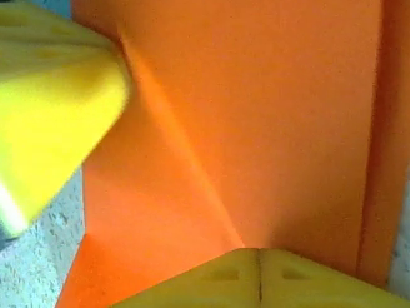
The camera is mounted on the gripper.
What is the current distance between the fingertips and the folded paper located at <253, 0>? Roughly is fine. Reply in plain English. The folded paper located at <253, 0> is located 0.05 m from the end effector's fingertips.
